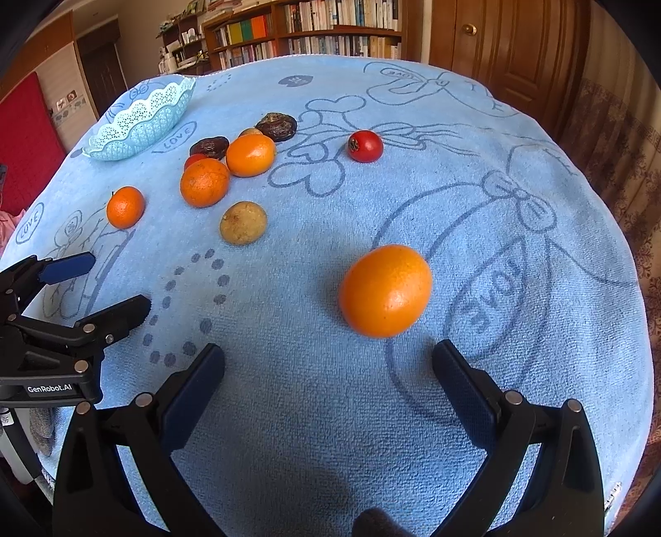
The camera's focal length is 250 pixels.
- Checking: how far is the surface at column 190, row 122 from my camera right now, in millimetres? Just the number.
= 290
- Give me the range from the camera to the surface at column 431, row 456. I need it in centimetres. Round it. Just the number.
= 8
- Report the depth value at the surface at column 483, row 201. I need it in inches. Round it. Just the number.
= 6
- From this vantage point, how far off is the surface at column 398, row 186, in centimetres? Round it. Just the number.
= 17
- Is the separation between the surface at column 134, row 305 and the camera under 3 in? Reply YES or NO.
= NO.
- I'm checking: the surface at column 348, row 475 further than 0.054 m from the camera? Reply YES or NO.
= YES.
